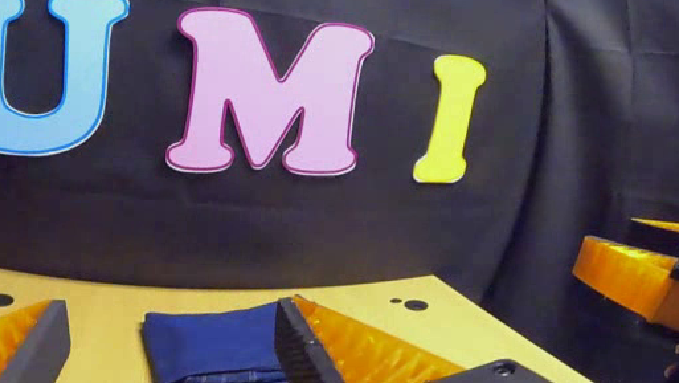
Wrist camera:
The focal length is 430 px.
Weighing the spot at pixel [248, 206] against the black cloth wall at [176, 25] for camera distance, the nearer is the black cloth wall at [176, 25].
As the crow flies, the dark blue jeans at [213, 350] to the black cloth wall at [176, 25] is 23.4 inches.
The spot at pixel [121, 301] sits 27.3 inches from the camera.
